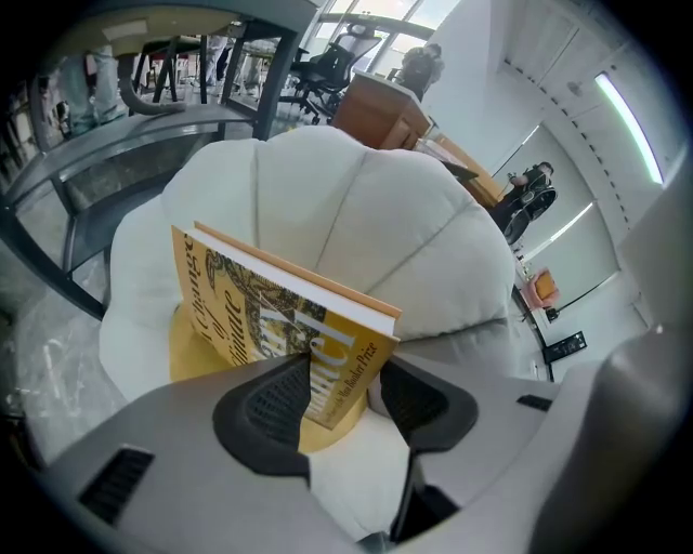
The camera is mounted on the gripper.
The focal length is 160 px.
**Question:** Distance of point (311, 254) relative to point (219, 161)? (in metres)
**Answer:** 0.286 m

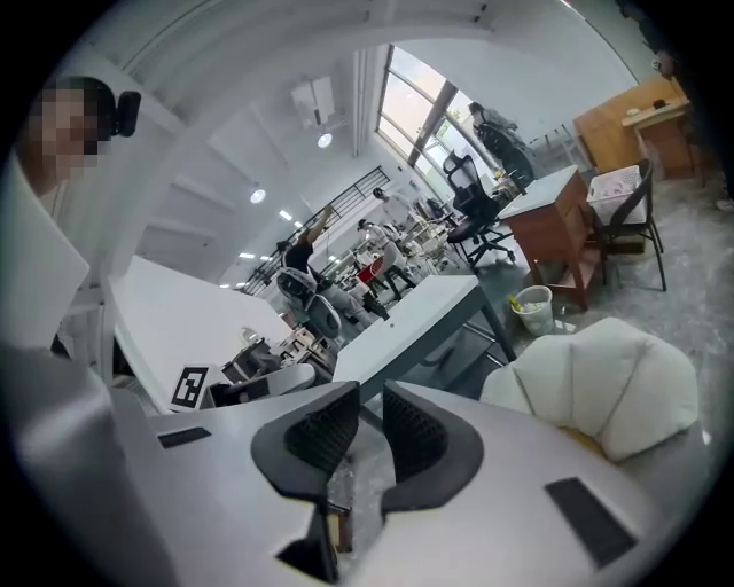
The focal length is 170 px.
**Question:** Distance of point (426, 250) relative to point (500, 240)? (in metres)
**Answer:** 0.909 m

